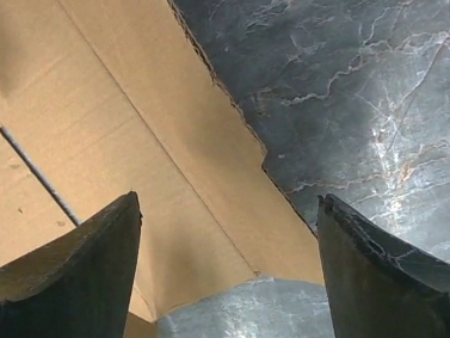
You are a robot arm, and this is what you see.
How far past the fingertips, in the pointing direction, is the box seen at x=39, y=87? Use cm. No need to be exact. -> 6 cm.
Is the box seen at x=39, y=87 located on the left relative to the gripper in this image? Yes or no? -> Yes.
